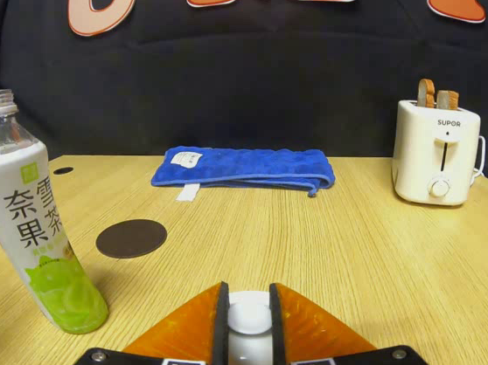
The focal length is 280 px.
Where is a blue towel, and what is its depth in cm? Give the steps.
Position in the image: (221, 168)
Endpoints: (158, 169), (333, 173)
Size in pixels = sqrt((333 - 158)**2 + (173 - 169)**2) = 175 px
Actual size ~ 34.0 cm
Distance = focal length * actual size / size in pixels = 280 * 34.0 / 175 = 54.4 cm
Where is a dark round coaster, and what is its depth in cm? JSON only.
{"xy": [132, 237], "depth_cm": 31.9}
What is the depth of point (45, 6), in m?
0.511
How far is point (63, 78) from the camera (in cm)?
61.8
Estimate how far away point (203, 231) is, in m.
0.339
